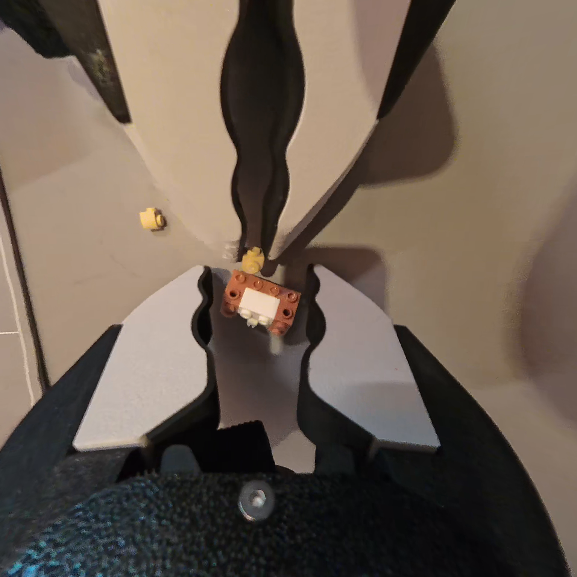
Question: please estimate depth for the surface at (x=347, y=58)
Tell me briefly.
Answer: It's 7.2 centimetres away.

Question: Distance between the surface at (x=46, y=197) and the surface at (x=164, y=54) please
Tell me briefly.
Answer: The distance is about 11.8 centimetres.

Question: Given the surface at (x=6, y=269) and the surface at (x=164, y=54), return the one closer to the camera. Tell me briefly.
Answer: It looks like the surface at (x=164, y=54) is nearer.

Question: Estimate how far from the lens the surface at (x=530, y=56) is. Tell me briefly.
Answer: 13.5 centimetres.

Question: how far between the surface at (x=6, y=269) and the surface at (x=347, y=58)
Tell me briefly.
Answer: I'd say 17.2 centimetres.

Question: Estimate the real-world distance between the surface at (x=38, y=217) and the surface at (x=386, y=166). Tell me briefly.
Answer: I get 16.6 centimetres.

